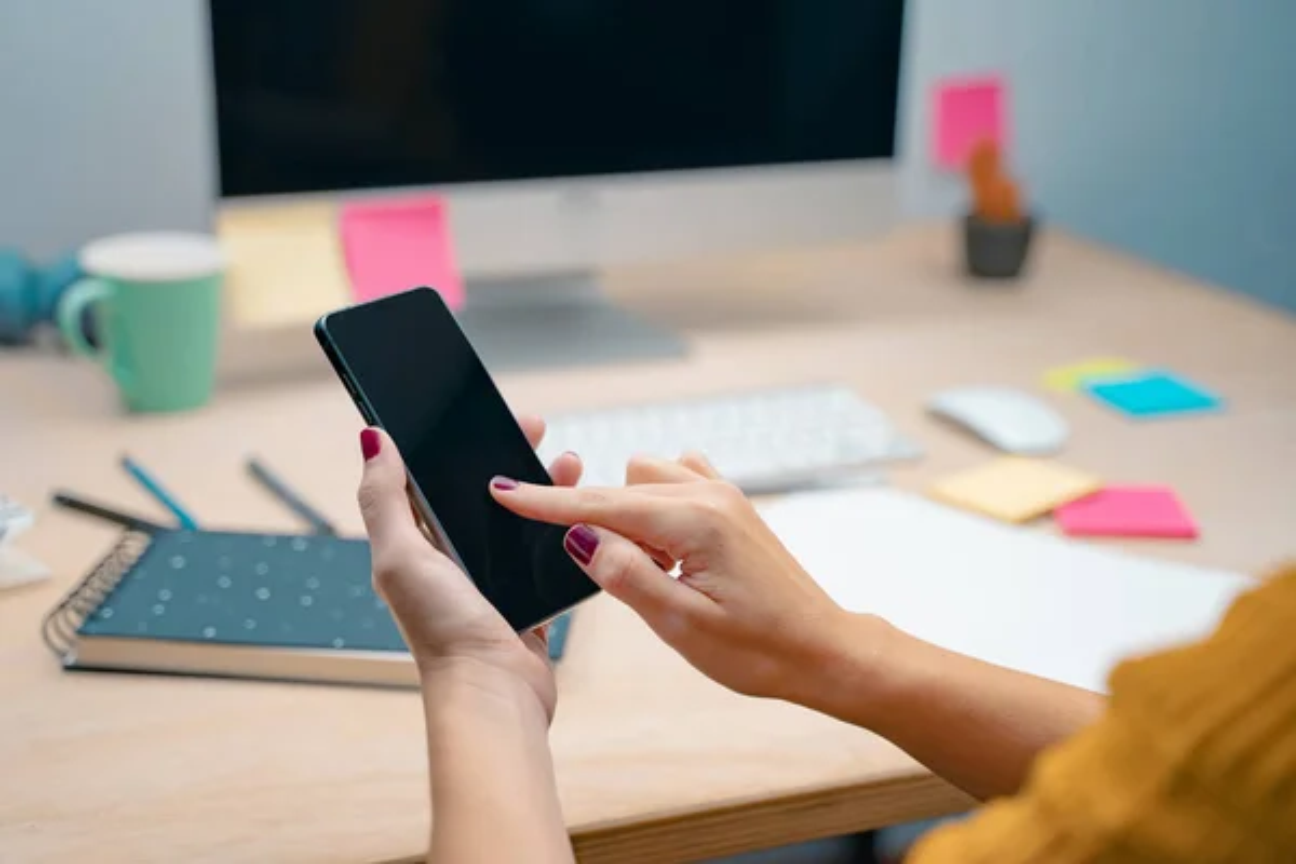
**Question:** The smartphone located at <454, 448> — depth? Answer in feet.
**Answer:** Around 3.3 feet

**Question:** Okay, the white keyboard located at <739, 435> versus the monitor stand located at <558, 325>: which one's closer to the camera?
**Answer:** The white keyboard

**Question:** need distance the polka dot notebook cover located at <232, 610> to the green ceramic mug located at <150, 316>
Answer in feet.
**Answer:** Around 0.9 feet

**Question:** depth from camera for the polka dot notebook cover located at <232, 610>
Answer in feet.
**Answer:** Around 3.4 feet

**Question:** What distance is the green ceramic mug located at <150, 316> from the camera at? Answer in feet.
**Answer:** Around 4.2 feet

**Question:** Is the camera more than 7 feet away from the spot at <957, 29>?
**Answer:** Nope

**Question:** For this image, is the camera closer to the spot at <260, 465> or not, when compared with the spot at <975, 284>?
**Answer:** Yep

